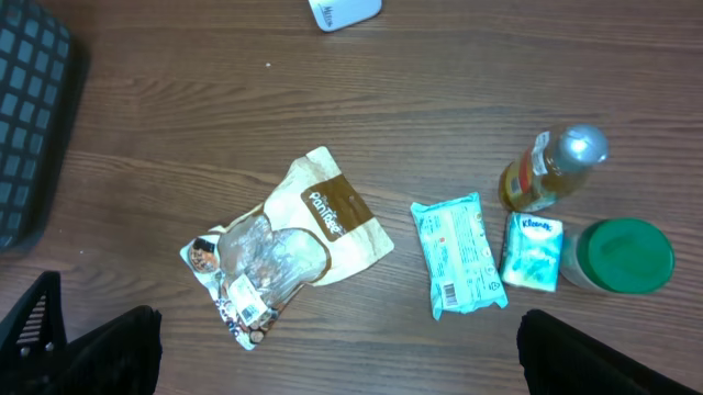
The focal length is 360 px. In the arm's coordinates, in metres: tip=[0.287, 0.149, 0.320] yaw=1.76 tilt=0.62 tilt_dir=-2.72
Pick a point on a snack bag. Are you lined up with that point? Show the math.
Snack bag: pixel (291, 247)
Going straight down, the gripper lands at: (394, 275)
Error right in the picture ≈ -0.118 m
Error up in the picture ≈ 0.031 m
Picture right, in the arm's axes = (cos(yaw), sin(yaw)) = (cos(1.76), sin(1.76)) = (-0.188, 0.982)
Picture up, in the arm's axes = (-sin(yaw), cos(yaw)) = (-0.982, -0.188)
Move = error right · picture right + error up · picture up = -0.118 · (-0.188, 0.982) + 0.031 · (-0.982, -0.188) = (-0.008, -0.122) m
Target = tip + move = (0.287, 0.149) + (-0.008, -0.122) = (0.279, 0.027) m
Distance to move = √((-0.008)² + (-0.122)²) = 0.122 m
Lined up (within 0.02 m)? 0.122 ≥ 0.02, so no
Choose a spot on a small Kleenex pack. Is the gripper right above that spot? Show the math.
Small Kleenex pack: pixel (533, 252)
Going straight down, the gripper lands at: (394, 275)
Error right in the picture ≈ 0.143 m
Error up in the picture ≈ 0.025 m
Picture right, in the arm's axes = (cos(yaw), sin(yaw)) = (cos(1.76), sin(1.76)) = (-0.188, 0.982)
Picture up, in the arm's axes = (-sin(yaw), cos(yaw)) = (-0.982, -0.188)
Move = error right · picture right + error up · picture up = 0.143 · (-0.188, 0.982) + 0.025 · (-0.982, -0.188) = (-0.051, 0.136) m
Target = tip + move = (0.287, 0.149) + (-0.051, 0.136) = (0.236, 0.285) m
Distance to move = √((-0.051)² + 0.136²) = 0.145 m
Lined up (within 0.02 m)? 0.145 ≥ 0.02, so no
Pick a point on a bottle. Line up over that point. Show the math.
Bottle: pixel (549, 169)
Going straight down, the gripper lands at: (394, 275)
Error right in the picture ≈ 0.127 m
Error up in the picture ≈ 0.088 m
Picture right, in the arm's axes = (cos(yaw), sin(yaw)) = (cos(1.76), sin(1.76)) = (-0.188, 0.982)
Picture up, in the arm's axes = (-sin(yaw), cos(yaw)) = (-0.982, -0.188)
Move = error right · picture right + error up · picture up = 0.127 · (-0.188, 0.982) + 0.088 · (-0.982, -0.188) = (-0.110, 0.108) m
Target = tip + move = (0.287, 0.149) + (-0.110, 0.108) = (0.177, 0.257) m
Distance to move = √((-0.110)² + 0.108²) = 0.154 m
Lined up before moving (within 0.02 m)? 0.154 ≥ 0.02, so no
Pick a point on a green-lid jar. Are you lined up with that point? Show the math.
Green-lid jar: pixel (623, 255)
Going straight down, the gripper lands at: (394, 275)
Error right in the picture ≈ 0.198 m
Error up in the picture ≈ 0.022 m
Picture right, in the arm's axes = (cos(yaw), sin(yaw)) = (cos(1.76), sin(1.76)) = (-0.188, 0.982)
Picture up, in the arm's axes = (-sin(yaw), cos(yaw)) = (-0.982, -0.188)
Move = error right · picture right + error up · picture up = 0.198 · (-0.188, 0.982) + 0.022 · (-0.982, -0.188) = (-0.059, 0.190) m
Target = tip + move = (0.287, 0.149) + (-0.059, 0.190) = (0.228, 0.339) m
Distance to move = √((-0.059)² + 0.190²) = 0.199 m
Lined up (within 0.02 m)? 0.199 ≥ 0.02, so no
